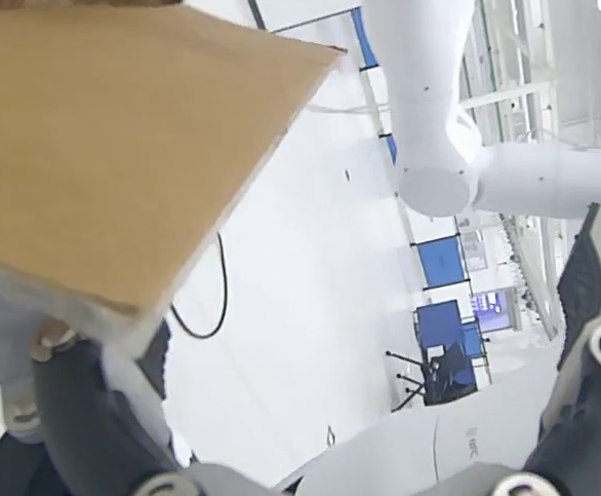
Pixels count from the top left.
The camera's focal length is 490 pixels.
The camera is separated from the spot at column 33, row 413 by 87mm.
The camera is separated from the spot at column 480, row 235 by 6543mm.
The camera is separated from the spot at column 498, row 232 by 6467mm.
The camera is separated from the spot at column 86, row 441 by 74mm.
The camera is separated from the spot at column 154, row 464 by 75mm.
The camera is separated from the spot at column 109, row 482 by 71mm.
